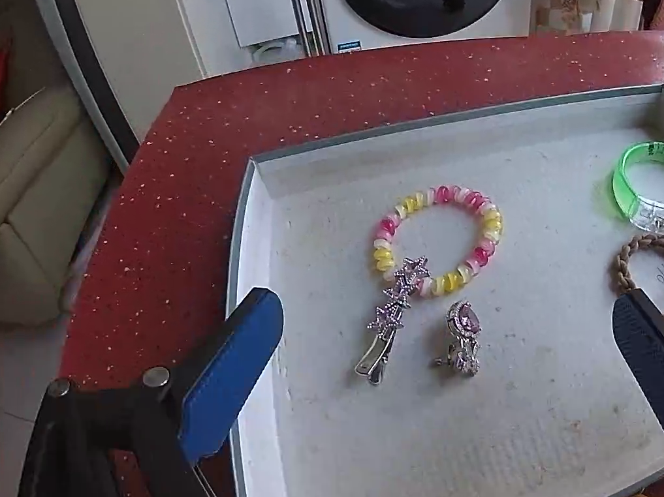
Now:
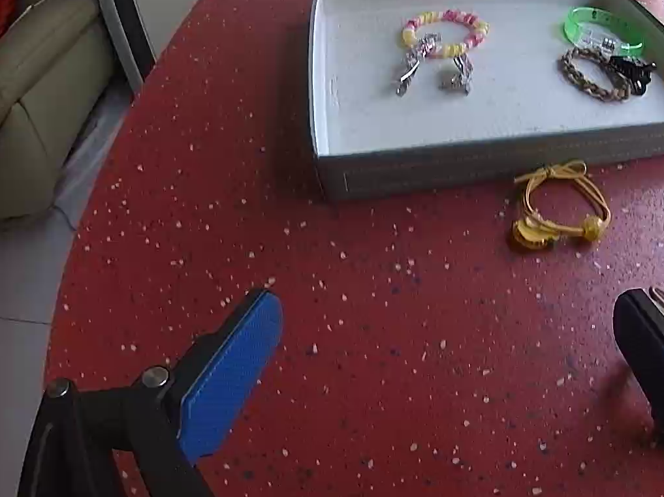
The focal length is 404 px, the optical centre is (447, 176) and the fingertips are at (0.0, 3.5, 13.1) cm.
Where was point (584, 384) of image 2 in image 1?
out of view
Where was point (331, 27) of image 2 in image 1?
[277, 225]
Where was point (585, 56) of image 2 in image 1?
[648, 248]
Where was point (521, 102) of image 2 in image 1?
[556, 379]
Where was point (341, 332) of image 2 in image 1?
out of view
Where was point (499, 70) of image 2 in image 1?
[522, 309]
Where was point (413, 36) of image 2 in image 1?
[389, 257]
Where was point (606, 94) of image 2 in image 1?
out of view
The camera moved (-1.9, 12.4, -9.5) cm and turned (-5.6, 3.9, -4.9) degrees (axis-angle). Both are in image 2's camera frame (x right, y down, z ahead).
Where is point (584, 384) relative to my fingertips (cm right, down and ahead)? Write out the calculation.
In image 1: out of view, so can't triangulate
Depth by eye ≈ 15.4 cm
Right of the camera ≈ 6.0 cm
Down from the camera ≈ 9.2 cm
From the fingertips = (right, down, depth) - fingertips = (6.0, 9.2, 15.4) - (0.0, 3.5, 13.1) = (6.0, 5.7, 2.3) cm
Is that point where the fingertips would close? no
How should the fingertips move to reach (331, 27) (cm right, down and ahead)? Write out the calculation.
In image 1: (277, 225)
Lens distortion: too large to triangulate
Depth by eye ≈ 31.2 cm
Right of the camera ≈ -9.7 cm
Down from the camera ≈ -12.5 cm
From the fingertips = (right, down, depth) - fingertips = (-9.7, -12.5, 31.2) - (0.0, 3.5, 13.1) = (-9.7, -16.0, 18.1) cm
Is that point where the fingertips would close? no
